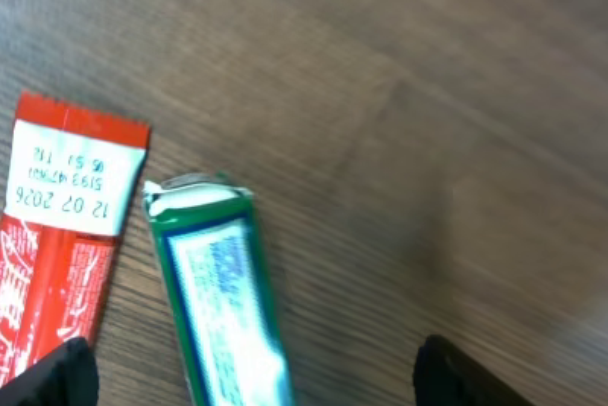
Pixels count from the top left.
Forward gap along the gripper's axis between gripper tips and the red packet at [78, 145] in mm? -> 52 millimeters
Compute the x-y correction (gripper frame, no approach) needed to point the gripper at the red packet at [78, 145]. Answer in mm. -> 47 millimeters to the left; 25 millimeters up
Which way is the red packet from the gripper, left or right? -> left
